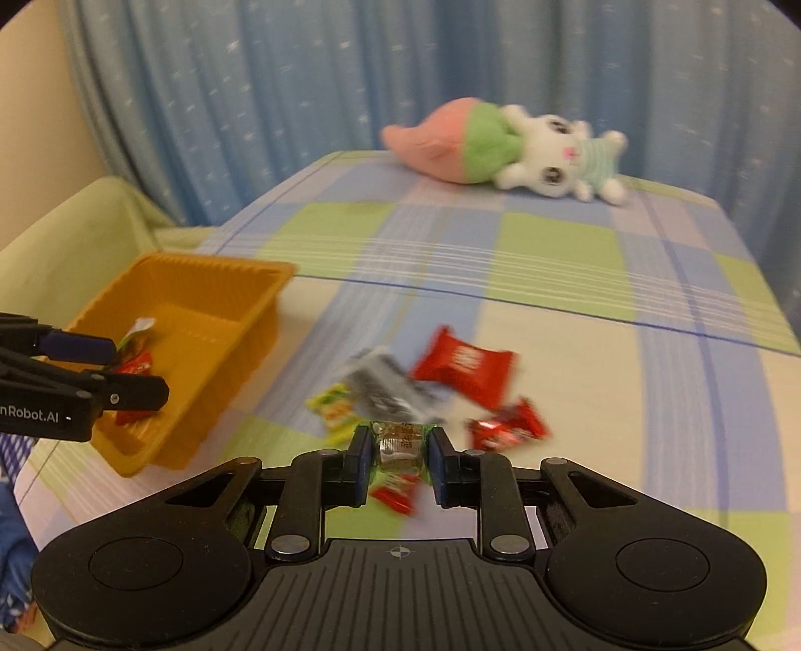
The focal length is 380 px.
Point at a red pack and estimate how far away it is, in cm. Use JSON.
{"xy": [474, 371], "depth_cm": 25.8}
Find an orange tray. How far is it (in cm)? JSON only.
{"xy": [215, 308], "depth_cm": 36.4}
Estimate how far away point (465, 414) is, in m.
0.259
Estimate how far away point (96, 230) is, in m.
0.877
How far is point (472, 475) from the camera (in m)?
0.093
